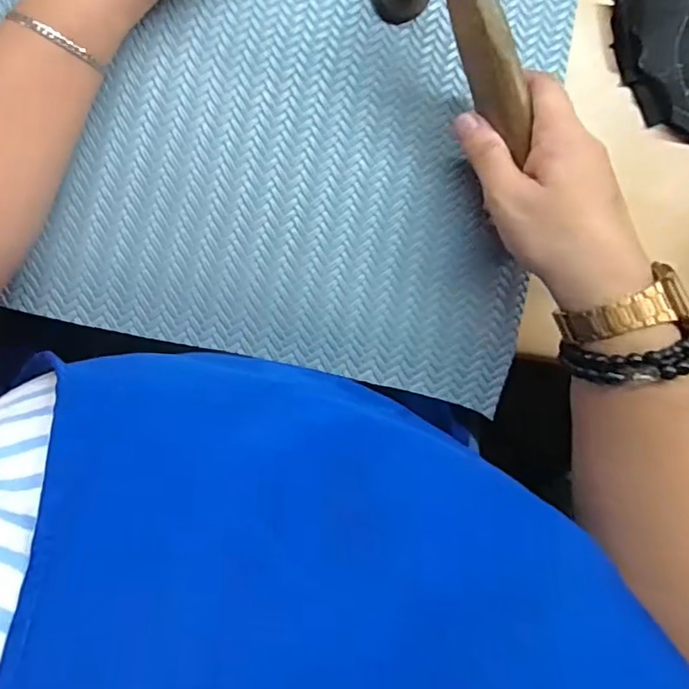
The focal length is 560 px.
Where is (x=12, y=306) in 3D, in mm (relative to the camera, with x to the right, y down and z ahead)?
(-198, -23, 305)

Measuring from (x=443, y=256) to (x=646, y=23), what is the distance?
220 mm

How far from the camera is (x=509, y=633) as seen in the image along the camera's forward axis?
0.213 m

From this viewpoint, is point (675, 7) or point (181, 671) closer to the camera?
point (181, 671)

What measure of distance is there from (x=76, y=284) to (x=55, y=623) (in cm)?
21.1

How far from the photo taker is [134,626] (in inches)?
6.29

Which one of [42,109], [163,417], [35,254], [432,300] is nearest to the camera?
[163,417]

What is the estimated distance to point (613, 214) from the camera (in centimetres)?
30.5

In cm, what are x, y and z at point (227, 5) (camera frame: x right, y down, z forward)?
(-7.2, -21.1, 30.3)

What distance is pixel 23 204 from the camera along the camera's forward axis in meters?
0.265

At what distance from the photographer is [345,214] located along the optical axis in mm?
347

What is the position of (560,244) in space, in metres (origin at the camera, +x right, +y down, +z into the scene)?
(0.106, -0.055, 0.301)

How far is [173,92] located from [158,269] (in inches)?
4.31

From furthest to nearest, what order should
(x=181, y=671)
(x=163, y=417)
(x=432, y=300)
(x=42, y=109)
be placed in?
(x=432, y=300) > (x=42, y=109) > (x=163, y=417) > (x=181, y=671)

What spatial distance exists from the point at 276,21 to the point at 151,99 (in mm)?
94

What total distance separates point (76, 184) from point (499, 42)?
252 mm

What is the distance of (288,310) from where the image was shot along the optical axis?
13.71 inches

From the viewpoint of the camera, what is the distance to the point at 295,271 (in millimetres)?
344

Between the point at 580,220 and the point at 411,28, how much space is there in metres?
0.160

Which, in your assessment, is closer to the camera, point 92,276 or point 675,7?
point 92,276

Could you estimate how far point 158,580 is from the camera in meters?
0.171

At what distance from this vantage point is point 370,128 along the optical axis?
0.341 meters
